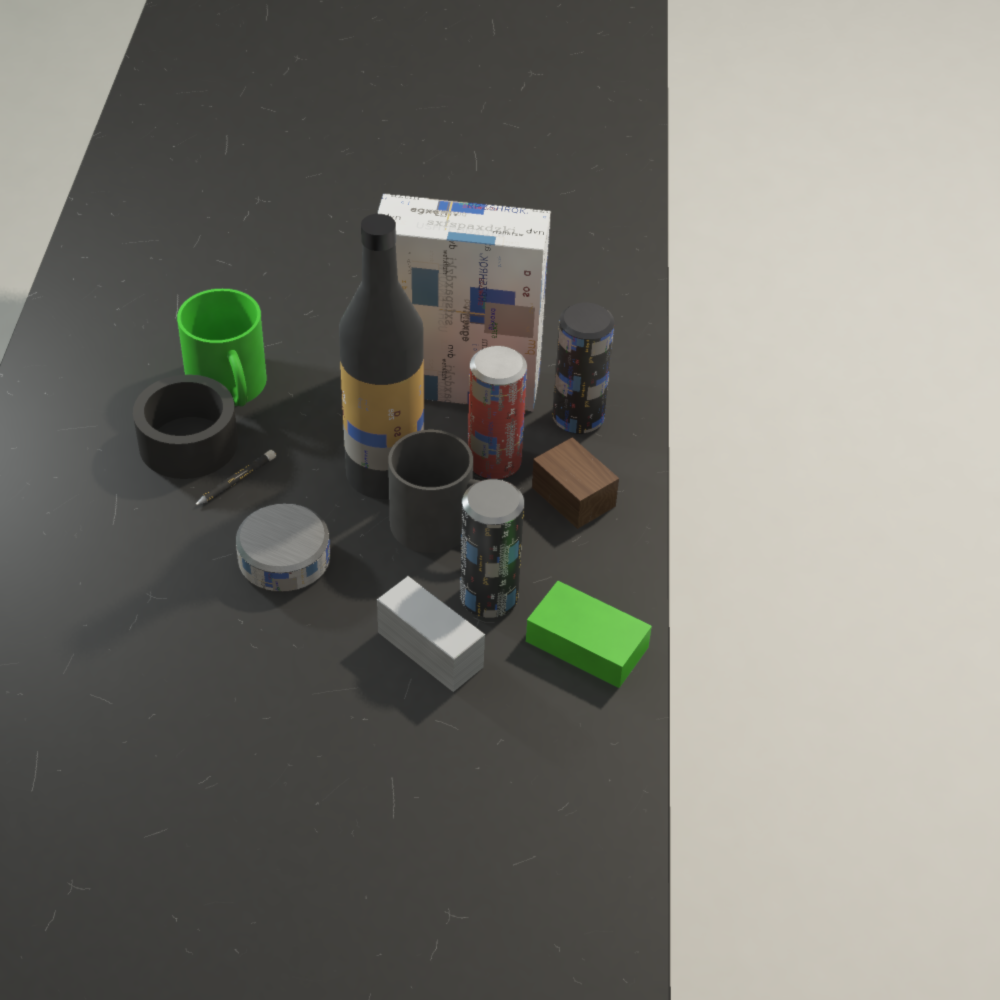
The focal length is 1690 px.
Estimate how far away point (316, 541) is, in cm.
154.5
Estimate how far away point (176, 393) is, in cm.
167.4
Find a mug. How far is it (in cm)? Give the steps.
Position in the image: (425, 507)
Edges: (432, 430), (435, 552)
Size in pixels = √((435 − 432)² + (552 − 430)²) = 122 px
Real size ≈ 11.4 cm
Depth = focal length × real size / size in pixels = 1690 × 11.4 / 122 = 157.9 cm
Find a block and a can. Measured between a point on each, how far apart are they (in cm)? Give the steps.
Block: pixel (430, 633), depth ≈ 146.0 cm
Can: pixel (496, 411), depth ≈ 158.2 cm
Offset in the image plane ≈ 20.6 cm
Depth offset = 158.2 − 146.0 = 12.2 cm
Straight-line distance = √(offset in the image plane² + depth offset²) = √(20.6² + 12.2²) = 23.9 cm
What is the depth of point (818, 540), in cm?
266.5
